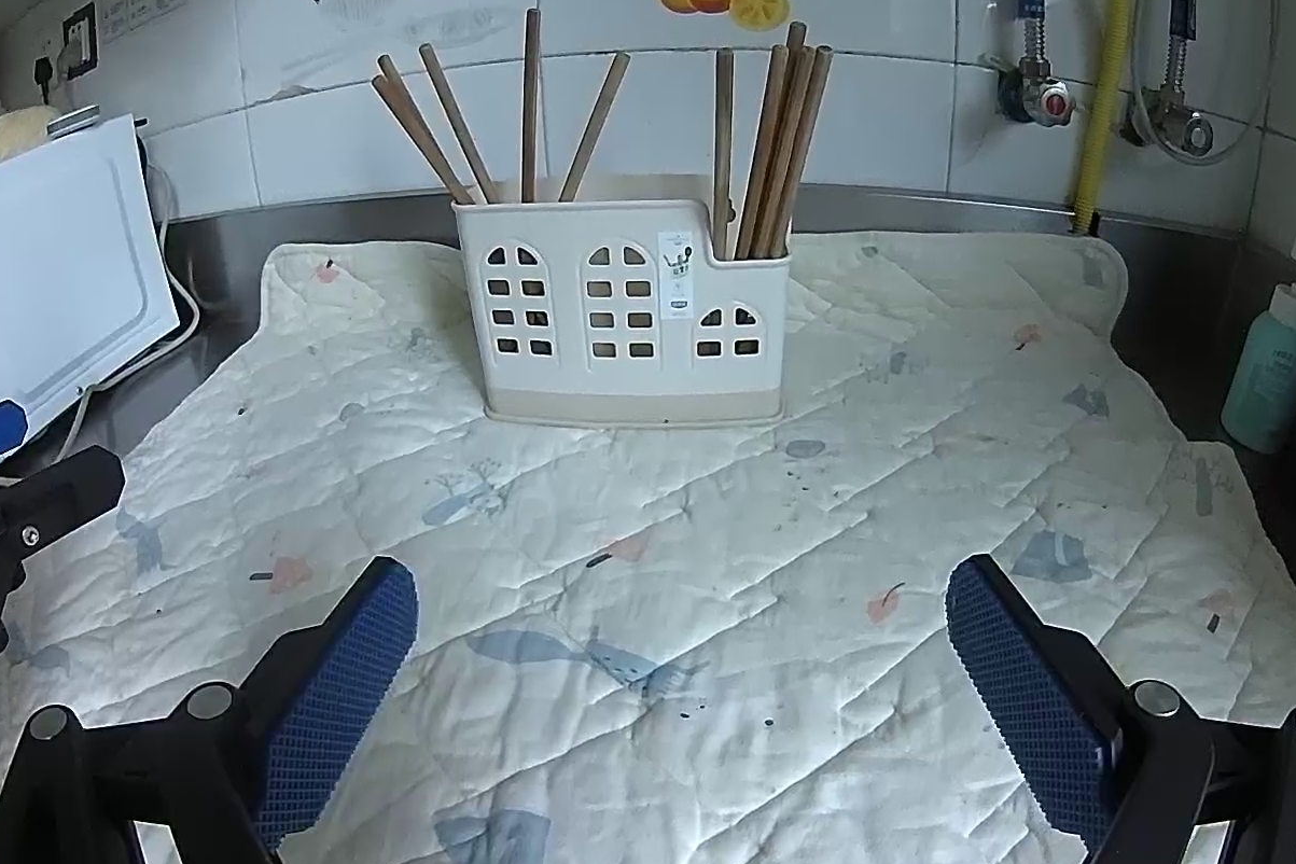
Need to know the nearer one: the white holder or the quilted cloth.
The quilted cloth.
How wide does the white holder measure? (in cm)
About 19 cm.
